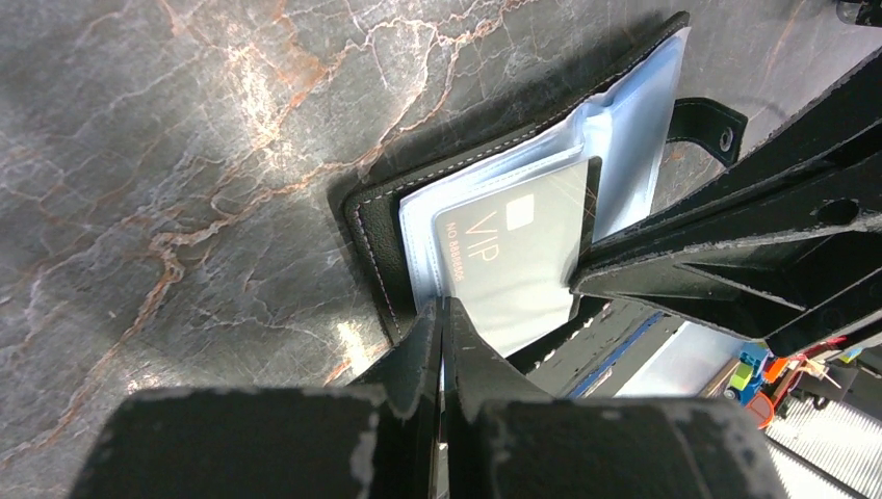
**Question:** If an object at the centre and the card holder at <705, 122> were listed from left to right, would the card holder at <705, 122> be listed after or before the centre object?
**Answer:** after

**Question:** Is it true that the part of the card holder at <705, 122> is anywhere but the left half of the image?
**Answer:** yes

